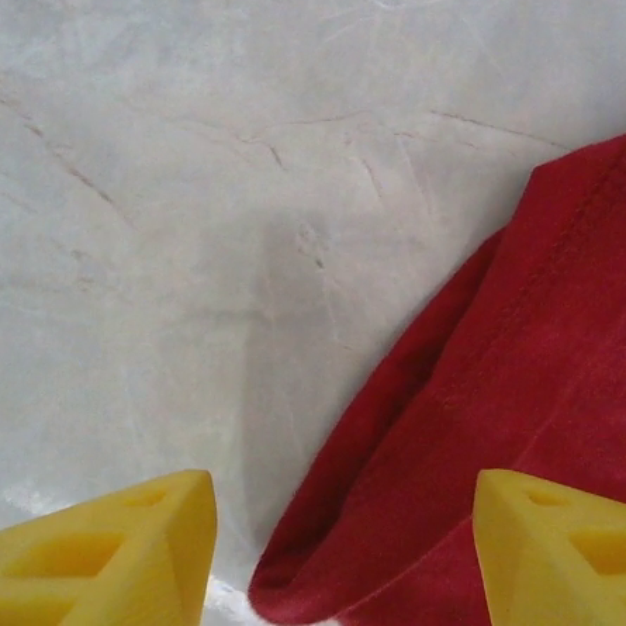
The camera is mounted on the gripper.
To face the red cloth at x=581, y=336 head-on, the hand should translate 52 mm right and 10 mm up.
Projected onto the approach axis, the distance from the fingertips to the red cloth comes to 36 mm.
